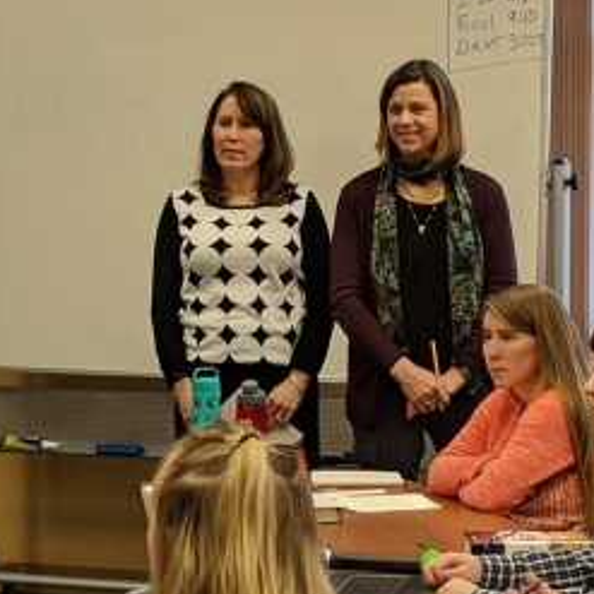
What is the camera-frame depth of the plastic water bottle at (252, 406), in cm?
503.9
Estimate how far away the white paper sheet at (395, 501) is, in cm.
461.3
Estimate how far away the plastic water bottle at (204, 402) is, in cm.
486.7
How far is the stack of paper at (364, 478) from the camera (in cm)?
496.5
